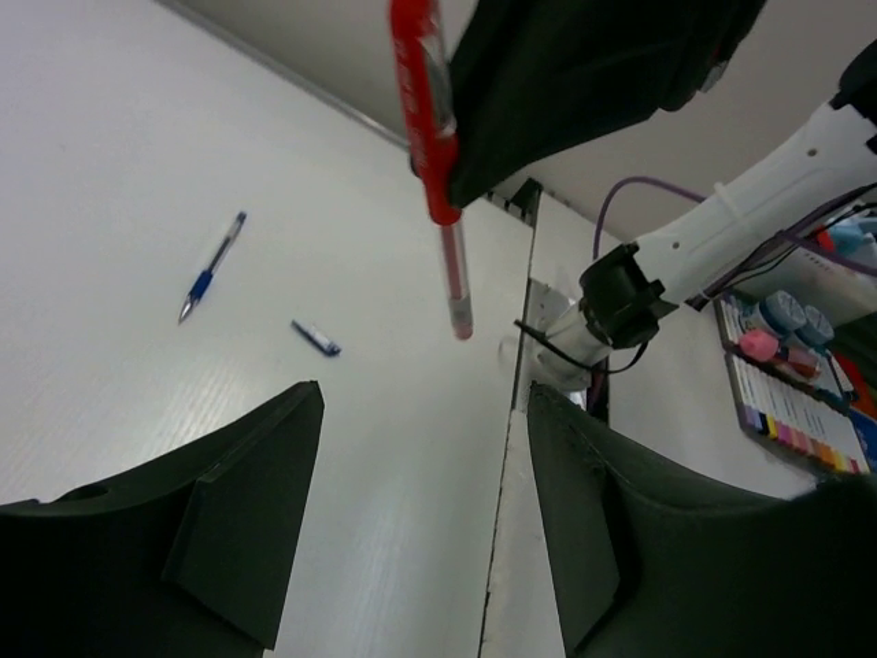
[request] With only the camera's flash lighting them and equally reflective surfaces, which should I tell someone will look dimmer, the blue pen at (x=206, y=277) or the red pen at (x=415, y=21)?
[reply] The blue pen
[request] If things can only be pushed rightward in the camera's view, which of the blue pen at (x=206, y=277) or the red pen at (x=415, y=21) should be pushed to widen the gap between them?
[reply] The red pen
[request] If the red pen at (x=415, y=21) and the blue pen at (x=206, y=277) traded places in a tray, with the blue pen at (x=206, y=277) moving to where the red pen at (x=415, y=21) is, which way in the image would the blue pen at (x=206, y=277) move, right or left?
[reply] Right
[request] For a time-of-flight sensor at the lens, would the blue pen at (x=206, y=277) or the red pen at (x=415, y=21) return its echo later? Answer the blue pen at (x=206, y=277) or the red pen at (x=415, y=21).
[reply] The blue pen
